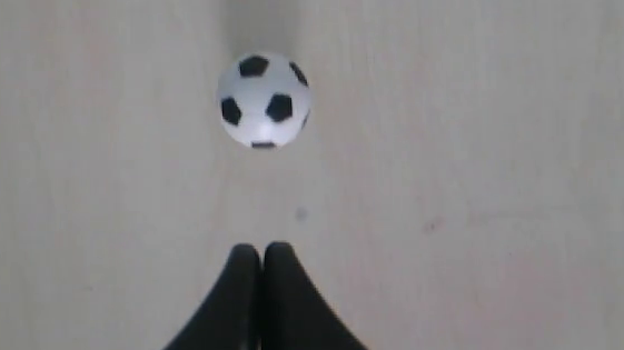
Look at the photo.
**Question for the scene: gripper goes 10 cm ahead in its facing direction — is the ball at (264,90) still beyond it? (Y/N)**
N

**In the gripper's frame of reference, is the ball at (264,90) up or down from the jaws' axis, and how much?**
up: 2.2 cm

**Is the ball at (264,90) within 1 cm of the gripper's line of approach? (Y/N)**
N

